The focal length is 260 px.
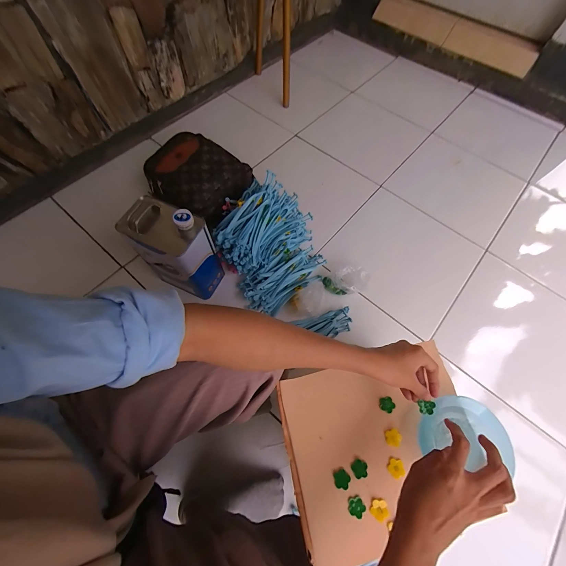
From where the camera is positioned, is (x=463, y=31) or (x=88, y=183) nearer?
(x=88, y=183)

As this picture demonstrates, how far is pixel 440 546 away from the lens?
0.872ft

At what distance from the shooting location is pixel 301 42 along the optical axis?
4.080 feet

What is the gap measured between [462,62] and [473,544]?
1630 millimetres

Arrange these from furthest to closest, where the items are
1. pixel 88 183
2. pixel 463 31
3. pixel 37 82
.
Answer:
pixel 463 31
pixel 88 183
pixel 37 82

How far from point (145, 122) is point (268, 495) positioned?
1156 mm

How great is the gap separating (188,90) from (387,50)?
3.151 feet

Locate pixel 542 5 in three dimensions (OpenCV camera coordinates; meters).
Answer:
(0.938, -1.004, 0.948)

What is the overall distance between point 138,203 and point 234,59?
32.53 inches

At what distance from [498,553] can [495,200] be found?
1013 mm

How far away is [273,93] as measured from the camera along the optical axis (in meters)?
1.077

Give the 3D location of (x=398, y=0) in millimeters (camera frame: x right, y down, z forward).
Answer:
(504, -1235, 1147)

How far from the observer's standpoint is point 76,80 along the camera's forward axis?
2.496 feet

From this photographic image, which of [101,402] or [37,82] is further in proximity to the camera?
[37,82]

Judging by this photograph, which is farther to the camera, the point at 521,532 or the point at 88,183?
the point at 88,183

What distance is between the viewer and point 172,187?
0.761 m

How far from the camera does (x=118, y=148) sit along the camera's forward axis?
89.1 centimetres

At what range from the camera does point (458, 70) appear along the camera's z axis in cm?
113.7

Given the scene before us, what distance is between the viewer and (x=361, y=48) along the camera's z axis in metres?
1.247

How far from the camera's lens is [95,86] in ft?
2.585

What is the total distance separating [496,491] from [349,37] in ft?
5.703

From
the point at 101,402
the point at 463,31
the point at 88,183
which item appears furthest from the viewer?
the point at 463,31

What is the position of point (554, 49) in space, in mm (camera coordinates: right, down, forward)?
(997, -856, 960)
